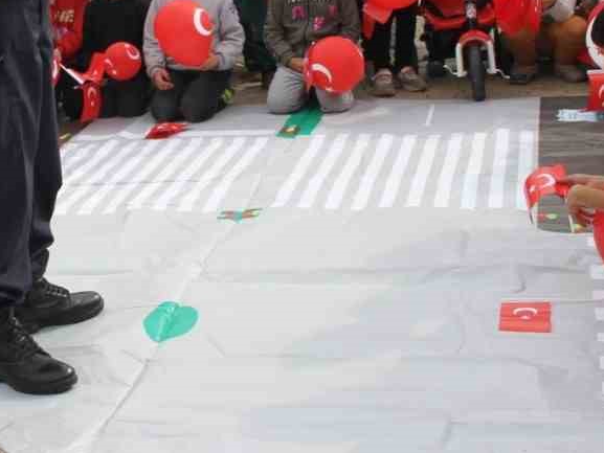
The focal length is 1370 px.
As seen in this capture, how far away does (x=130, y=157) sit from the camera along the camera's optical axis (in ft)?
18.9

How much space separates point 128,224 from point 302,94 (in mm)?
1654

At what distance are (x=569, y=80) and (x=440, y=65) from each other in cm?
63

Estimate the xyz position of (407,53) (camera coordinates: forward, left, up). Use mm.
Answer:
(6579, -505, 827)

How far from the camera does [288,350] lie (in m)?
3.82

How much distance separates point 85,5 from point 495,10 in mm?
1954

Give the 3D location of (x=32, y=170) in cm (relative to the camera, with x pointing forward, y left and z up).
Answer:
(369, 73, 15)

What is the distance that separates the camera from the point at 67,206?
513 cm

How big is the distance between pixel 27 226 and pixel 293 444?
925 millimetres

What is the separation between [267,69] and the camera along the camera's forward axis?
6.80 metres

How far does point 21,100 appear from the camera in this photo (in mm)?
3552

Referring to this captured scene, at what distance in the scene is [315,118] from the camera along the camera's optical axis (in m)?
6.11

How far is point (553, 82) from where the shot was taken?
6442 millimetres

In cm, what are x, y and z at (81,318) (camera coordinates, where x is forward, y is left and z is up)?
(408, 66, -27)

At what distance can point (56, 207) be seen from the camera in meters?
5.08

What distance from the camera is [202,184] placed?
207 inches
